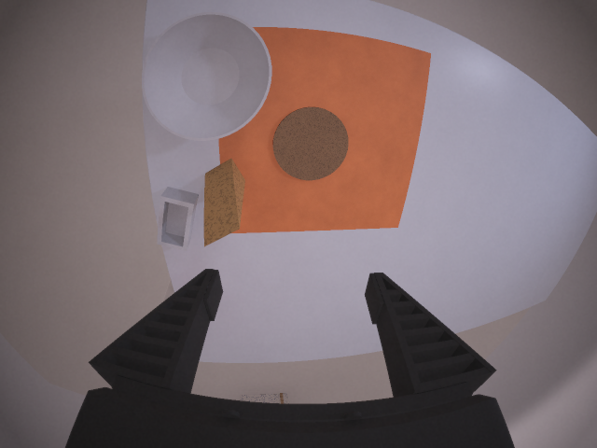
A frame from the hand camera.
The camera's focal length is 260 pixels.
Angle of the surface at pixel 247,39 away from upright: 41°
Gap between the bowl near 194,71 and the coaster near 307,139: 0.049 m
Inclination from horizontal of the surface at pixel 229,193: 73°
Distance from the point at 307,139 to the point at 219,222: 0.154 m
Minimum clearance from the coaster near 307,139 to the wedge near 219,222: 0.050 m
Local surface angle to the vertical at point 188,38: 46°
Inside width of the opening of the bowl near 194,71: 0.139 m
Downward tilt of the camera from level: 57°
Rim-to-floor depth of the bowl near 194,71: 0.036 m
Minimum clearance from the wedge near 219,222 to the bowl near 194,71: 0.047 m
